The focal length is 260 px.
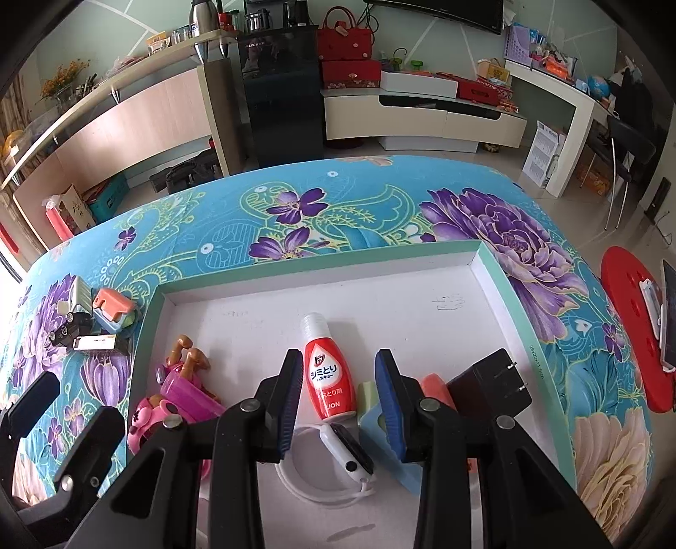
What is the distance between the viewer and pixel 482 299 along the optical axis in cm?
20.2

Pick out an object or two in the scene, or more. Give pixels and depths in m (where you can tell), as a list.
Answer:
- red bottle (330, 380): 0.150 m
- white watch (347, 458): 0.110 m
- red stool (630, 330)
- black plug adapter (486, 389): 0.112 m

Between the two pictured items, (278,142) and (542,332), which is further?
(278,142)

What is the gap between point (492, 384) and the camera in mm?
112

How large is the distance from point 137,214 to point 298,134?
0.976 meters

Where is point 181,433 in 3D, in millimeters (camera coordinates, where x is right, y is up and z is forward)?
(-47, -44, 60)

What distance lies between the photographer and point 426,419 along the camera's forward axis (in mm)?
69

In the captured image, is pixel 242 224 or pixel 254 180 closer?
pixel 242 224

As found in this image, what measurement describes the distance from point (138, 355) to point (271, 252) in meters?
0.154

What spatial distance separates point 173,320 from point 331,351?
0.493 feet

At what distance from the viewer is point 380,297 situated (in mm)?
208

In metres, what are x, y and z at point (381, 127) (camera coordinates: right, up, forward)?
(0.222, 0.815, 1.100)

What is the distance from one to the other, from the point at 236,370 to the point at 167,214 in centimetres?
25.2

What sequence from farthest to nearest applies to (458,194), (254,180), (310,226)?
(254,180) → (458,194) → (310,226)

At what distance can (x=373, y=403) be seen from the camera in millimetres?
144

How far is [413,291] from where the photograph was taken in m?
0.210

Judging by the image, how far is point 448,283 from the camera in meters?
0.213

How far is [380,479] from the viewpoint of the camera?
128 millimetres
